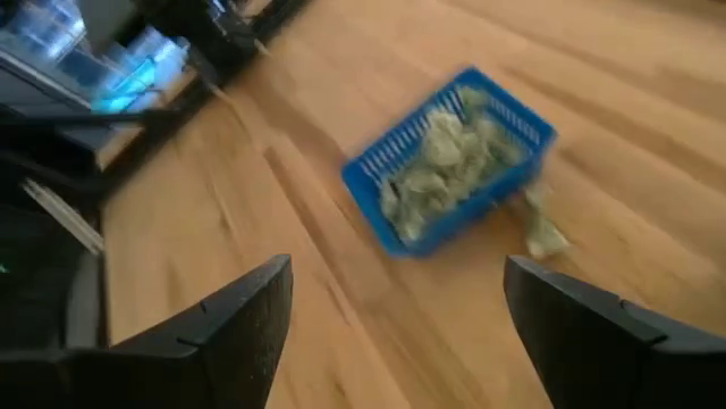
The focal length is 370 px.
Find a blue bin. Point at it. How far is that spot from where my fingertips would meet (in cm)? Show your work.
Where the fingertips would meet: pixel (406, 269), depth ≈ 10.9 cm
Blue bin: pixel (387, 155), depth ≈ 35.3 cm
Ahead = object depth − fingertip depth = 35.3 − 10.9 = 24.4 cm
Right of the fingertips ≈ 0.5 cm
Down from the fingertips ≈ -6.8 cm
Straight-line distance = √(ahead² + right² + down²) = √(24.4² + 0.5² + (-6.8)²) = 25.3 cm
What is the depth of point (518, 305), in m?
0.10
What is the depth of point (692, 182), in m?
0.26
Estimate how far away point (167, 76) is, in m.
0.74
